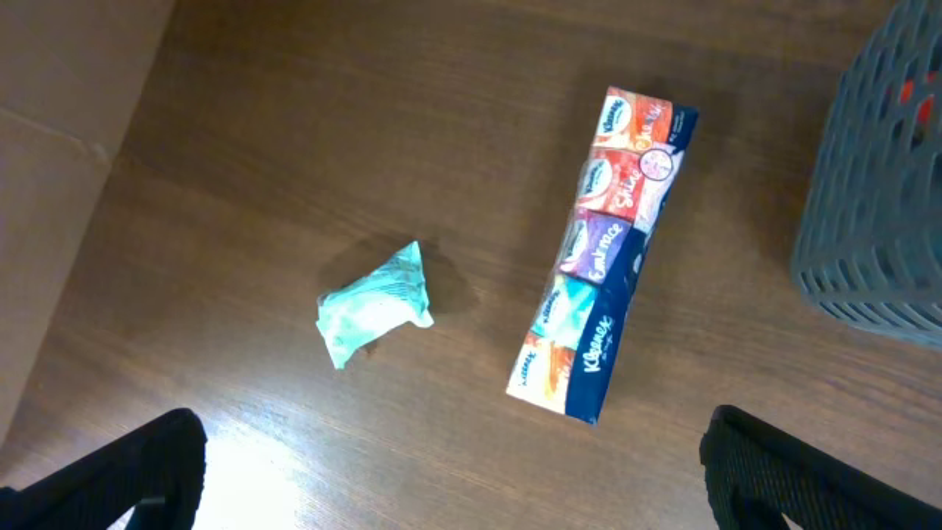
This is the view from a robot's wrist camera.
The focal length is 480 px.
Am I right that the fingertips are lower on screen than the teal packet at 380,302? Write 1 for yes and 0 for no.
1
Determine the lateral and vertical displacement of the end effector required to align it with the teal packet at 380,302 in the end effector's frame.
left: 8.1 cm, down: 14.4 cm
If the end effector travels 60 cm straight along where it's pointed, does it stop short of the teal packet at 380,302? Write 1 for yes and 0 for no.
0
